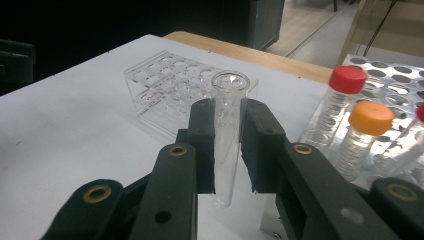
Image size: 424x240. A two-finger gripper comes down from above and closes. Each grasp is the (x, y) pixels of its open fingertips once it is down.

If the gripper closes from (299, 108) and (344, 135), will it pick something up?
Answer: No

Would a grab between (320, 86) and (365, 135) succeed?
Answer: Yes

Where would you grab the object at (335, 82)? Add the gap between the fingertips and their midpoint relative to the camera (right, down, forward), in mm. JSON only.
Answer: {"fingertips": [[316, 87], [356, 136]], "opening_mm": 58, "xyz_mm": [92, -9, 161]}

